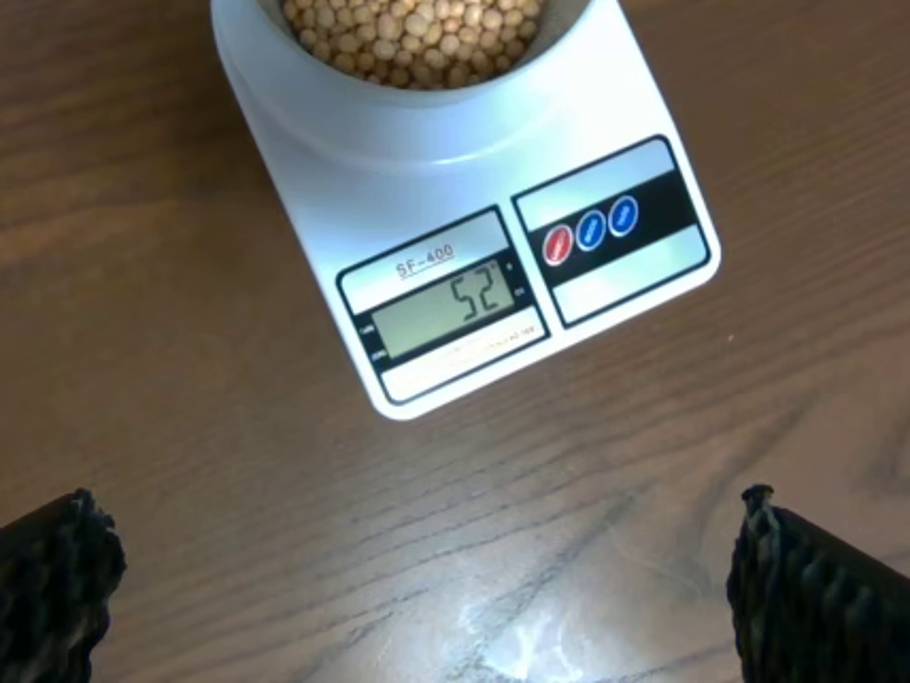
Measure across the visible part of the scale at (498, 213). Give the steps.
True size ≈ 15.0 cm
Edges: (279, 190), (631, 35)
Apparent size = √((631 - 279)² + (190 - 35)²) = 385 px
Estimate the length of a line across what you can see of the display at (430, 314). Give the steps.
True size ≈ 5.2 cm
Edges: (380, 337), (505, 282)
Apparent size = √((505 - 380)² + (337 - 282)²) = 137 px
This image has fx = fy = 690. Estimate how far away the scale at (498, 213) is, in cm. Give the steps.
Depth = focal length × true size / apparent size = 690 × 15.0 / 385 = 26.9 cm
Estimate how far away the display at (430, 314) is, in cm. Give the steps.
Depth = focal length × true size / apparent size = 690 × 5.2 / 137 = 26.2 cm
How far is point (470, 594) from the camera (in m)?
0.273
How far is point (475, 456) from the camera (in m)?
0.277
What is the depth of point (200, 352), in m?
0.271
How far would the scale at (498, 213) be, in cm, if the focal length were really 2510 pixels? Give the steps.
Depth = focal length × true size / apparent size = 2510 × 15.0 / 385 = 97.8 cm
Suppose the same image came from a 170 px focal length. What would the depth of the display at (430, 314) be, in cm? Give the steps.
Depth = focal length × true size / apparent size = 170 × 5.2 / 137 = 6.5 cm
